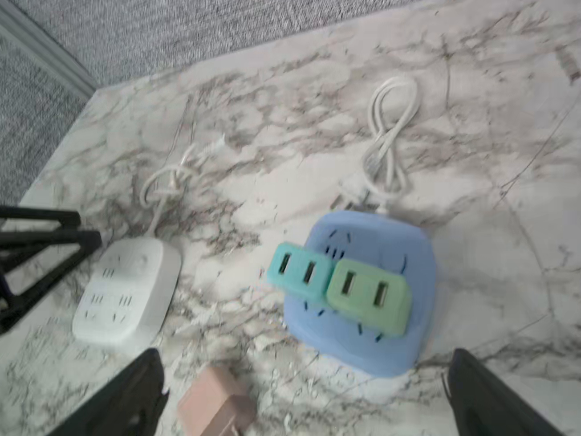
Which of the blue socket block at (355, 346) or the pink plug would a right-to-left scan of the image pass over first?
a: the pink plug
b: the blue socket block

b

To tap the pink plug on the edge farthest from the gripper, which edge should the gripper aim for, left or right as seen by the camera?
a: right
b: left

b

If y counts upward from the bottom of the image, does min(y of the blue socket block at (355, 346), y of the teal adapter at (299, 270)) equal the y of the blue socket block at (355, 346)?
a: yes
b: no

a

